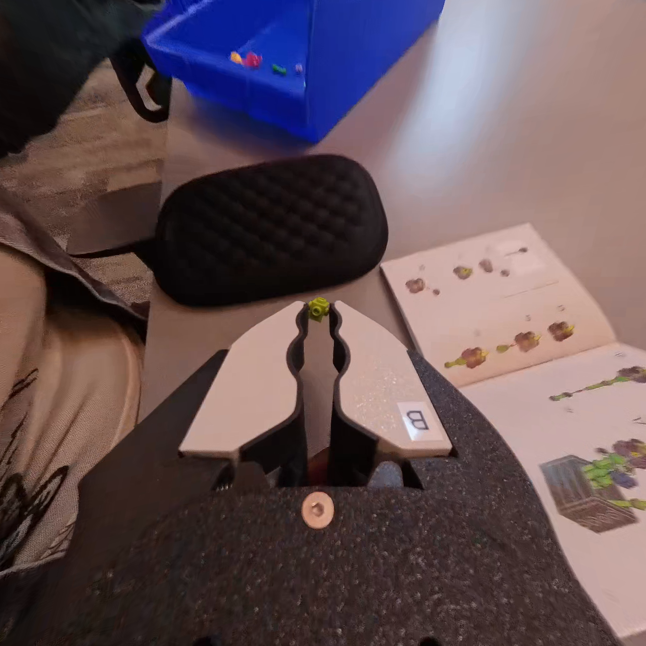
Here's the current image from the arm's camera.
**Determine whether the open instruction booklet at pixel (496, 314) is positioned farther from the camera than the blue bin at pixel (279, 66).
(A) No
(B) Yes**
(A) No

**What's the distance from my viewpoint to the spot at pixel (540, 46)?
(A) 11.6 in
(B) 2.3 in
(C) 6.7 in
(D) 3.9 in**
(A) 11.6 in

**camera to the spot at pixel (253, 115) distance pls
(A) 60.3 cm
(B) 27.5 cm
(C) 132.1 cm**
(B) 27.5 cm

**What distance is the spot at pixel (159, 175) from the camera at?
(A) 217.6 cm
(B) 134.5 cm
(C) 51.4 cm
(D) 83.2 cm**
(B) 134.5 cm

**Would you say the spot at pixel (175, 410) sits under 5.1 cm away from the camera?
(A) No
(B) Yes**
(A) No

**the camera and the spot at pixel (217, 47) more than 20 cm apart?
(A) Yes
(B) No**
(A) Yes

